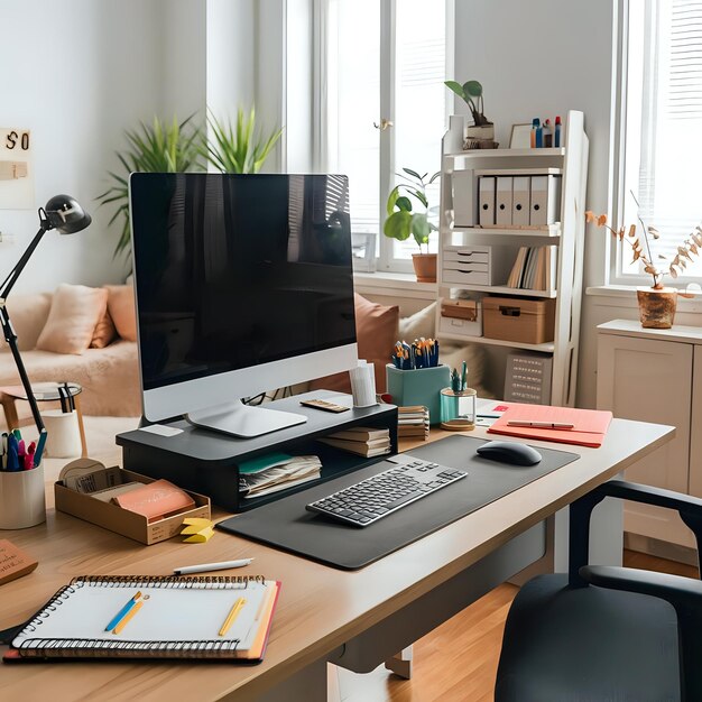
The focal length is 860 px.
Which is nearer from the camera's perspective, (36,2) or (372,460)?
(372,460)

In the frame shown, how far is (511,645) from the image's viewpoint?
1538 millimetres

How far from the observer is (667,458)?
3113mm

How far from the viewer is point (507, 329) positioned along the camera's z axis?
359 cm

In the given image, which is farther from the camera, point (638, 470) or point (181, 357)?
point (638, 470)

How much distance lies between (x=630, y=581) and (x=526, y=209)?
2.35 metres

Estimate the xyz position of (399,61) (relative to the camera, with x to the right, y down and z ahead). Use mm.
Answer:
(252, -1497, 4453)

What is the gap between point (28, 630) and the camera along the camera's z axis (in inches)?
41.7

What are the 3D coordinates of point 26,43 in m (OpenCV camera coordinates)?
(-1.75, -1.66, 4.65)

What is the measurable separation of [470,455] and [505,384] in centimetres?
192

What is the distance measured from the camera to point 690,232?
3.46m

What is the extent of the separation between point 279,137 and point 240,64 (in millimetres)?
505

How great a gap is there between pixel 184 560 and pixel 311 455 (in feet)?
1.56

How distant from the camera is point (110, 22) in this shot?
5.02 meters

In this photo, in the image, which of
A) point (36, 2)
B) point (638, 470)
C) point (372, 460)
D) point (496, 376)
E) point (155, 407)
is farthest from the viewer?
point (36, 2)

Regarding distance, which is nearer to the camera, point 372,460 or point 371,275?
point 372,460

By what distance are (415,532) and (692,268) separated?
249 cm

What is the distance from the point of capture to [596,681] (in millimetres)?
1399

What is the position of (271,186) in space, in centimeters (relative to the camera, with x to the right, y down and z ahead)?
(-16, -33, 171)

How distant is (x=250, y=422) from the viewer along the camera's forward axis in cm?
167

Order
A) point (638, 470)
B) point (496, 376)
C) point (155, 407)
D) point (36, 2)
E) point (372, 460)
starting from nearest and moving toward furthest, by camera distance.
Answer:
point (155, 407) → point (372, 460) → point (638, 470) → point (496, 376) → point (36, 2)

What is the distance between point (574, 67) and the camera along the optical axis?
3568mm

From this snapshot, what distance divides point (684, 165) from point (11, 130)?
3395mm
